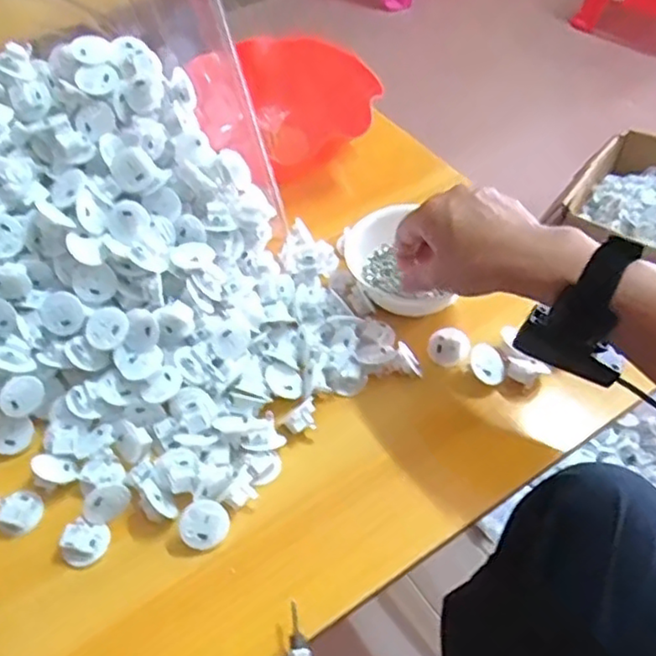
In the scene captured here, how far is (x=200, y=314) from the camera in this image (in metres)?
0.516

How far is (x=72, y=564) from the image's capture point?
0.439 metres

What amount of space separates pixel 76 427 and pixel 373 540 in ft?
0.779

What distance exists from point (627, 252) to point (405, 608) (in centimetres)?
65.7

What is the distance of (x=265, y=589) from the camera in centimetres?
43.4

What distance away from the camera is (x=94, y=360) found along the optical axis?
0.491m

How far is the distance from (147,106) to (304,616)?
40.1 cm

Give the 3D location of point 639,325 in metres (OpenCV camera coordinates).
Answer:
(0.186, -0.002, 0.389)

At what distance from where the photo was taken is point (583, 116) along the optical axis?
1.592 metres

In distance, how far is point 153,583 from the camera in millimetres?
431

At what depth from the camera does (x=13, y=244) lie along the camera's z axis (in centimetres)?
48.6

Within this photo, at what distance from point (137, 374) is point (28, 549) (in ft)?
0.466

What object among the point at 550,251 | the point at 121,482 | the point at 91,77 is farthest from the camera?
the point at 91,77

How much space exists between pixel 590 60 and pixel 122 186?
1.363 meters

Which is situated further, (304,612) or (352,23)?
(352,23)

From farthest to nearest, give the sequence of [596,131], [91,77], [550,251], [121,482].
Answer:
[596,131]
[91,77]
[121,482]
[550,251]

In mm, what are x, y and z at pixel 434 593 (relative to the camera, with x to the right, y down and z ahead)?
(150, 373, 910)

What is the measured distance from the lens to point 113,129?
52.4cm

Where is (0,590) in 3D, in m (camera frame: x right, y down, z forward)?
(-0.218, 0.175, 0.427)

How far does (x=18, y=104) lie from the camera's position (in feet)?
1.637

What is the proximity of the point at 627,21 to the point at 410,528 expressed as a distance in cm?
147.9

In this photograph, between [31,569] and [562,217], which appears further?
[562,217]
